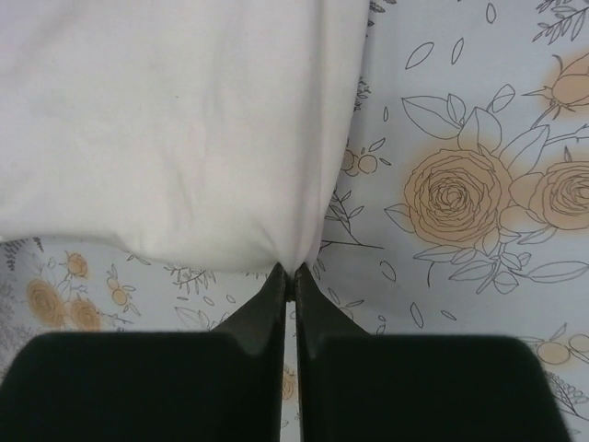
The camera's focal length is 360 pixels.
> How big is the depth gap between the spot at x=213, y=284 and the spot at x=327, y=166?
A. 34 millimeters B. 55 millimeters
B
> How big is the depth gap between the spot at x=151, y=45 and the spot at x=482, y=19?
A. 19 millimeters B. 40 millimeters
B
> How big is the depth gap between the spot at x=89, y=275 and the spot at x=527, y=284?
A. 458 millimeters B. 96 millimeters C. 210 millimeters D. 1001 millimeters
B
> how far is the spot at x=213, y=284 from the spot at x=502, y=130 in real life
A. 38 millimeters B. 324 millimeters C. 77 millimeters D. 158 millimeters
D
